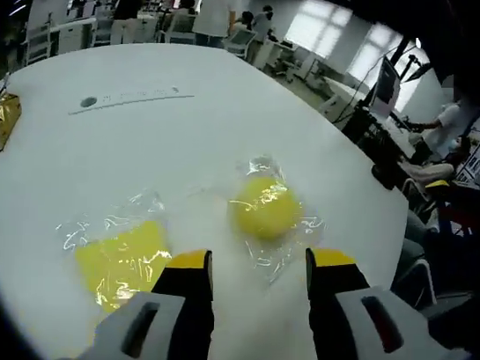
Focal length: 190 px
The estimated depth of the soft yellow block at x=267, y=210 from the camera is 8 in.
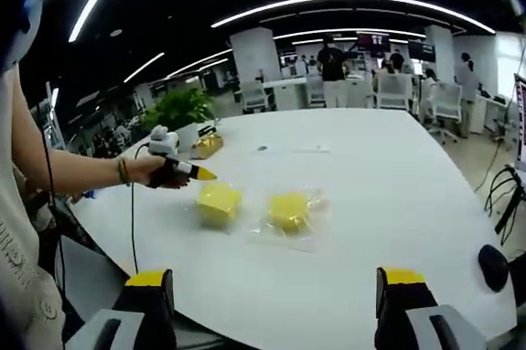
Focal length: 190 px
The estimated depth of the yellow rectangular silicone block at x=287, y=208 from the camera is 14 in.
